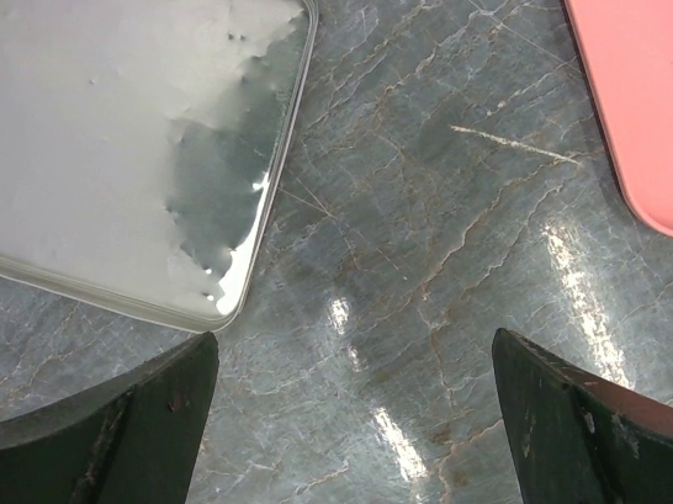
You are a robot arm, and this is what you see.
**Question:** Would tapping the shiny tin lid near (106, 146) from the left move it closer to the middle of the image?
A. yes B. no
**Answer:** A.

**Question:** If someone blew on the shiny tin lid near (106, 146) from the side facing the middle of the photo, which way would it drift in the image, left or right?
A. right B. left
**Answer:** B.

